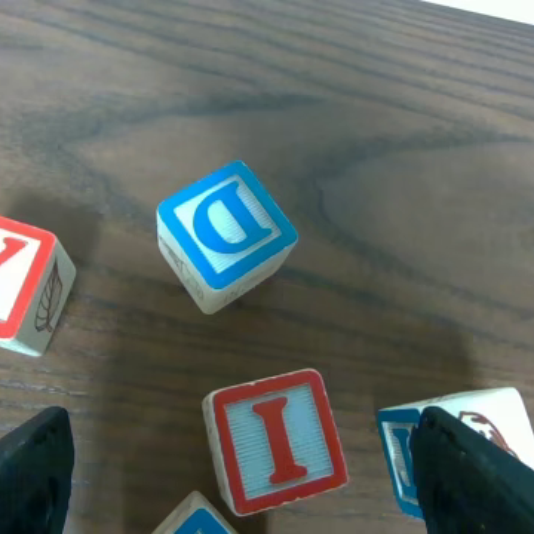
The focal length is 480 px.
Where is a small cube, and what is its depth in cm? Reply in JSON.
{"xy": [270, 422], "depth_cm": 11.6}
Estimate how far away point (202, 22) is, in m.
0.188
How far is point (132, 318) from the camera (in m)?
0.150
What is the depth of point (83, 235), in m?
0.155
